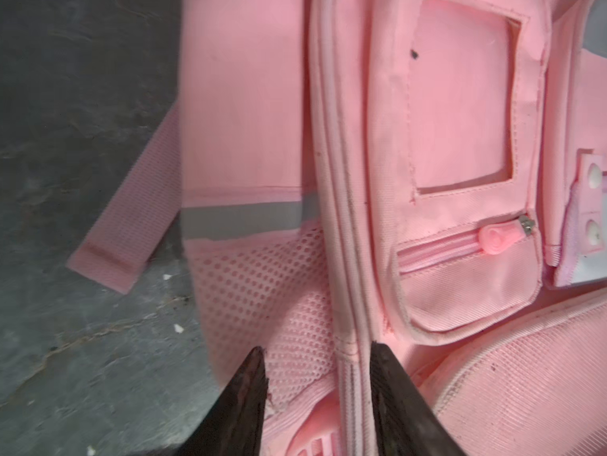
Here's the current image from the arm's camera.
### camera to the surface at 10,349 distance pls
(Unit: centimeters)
Approx. 11.7 cm.

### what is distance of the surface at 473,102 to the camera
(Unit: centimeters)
Approx. 12.2 cm.

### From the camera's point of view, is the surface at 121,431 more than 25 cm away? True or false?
False.

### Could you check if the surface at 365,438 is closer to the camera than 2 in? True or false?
False.

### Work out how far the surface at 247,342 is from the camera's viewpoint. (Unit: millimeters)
Approx. 96 mm.

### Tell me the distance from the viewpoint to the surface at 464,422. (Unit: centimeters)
Approx. 13.0 cm.

